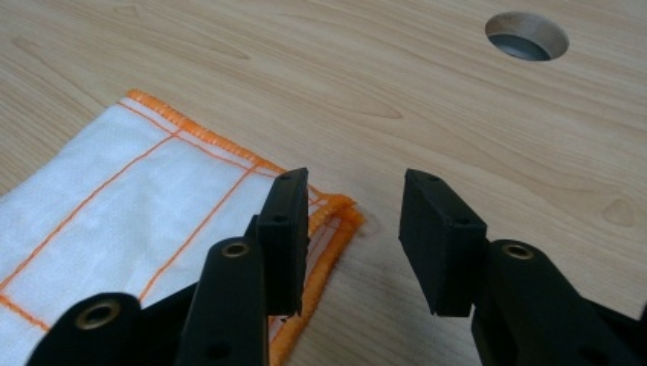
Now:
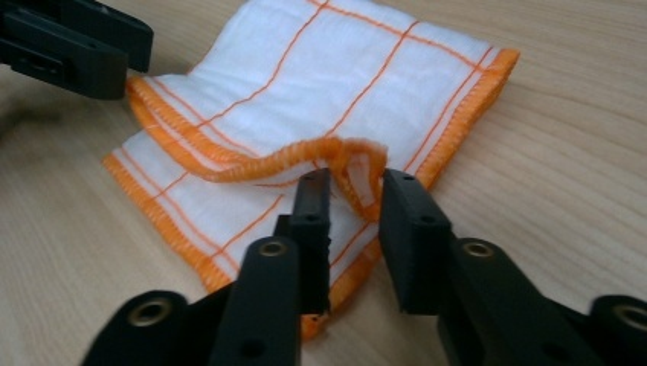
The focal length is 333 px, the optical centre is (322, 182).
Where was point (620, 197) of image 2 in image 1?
out of view
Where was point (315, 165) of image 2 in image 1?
moved
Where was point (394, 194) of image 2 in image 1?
on the gripper
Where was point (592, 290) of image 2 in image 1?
out of view
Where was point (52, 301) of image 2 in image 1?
out of view
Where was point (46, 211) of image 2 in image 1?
out of view
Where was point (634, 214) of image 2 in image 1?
out of view
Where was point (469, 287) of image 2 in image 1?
on the gripper
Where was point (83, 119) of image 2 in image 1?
out of view
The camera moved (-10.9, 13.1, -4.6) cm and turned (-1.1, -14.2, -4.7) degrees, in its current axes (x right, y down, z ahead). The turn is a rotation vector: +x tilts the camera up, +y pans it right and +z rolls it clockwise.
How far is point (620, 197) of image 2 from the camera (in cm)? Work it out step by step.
Same point in image 1: out of view, so can't triangulate
Depth ≈ 12.2 cm
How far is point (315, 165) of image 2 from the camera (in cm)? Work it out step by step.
Same point in image 1: it moved, so can't triangulate
Depth ≈ 10.9 cm
